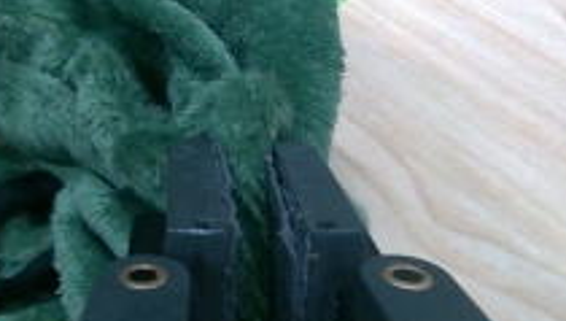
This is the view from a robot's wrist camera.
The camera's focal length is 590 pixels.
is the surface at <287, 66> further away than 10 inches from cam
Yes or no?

No.

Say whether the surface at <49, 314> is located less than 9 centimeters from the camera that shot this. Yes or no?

No.

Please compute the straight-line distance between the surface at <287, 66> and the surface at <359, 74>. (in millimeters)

128

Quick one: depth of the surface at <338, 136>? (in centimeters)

21.6

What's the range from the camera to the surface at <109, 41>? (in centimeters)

13.0

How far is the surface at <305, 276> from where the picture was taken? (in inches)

3.0

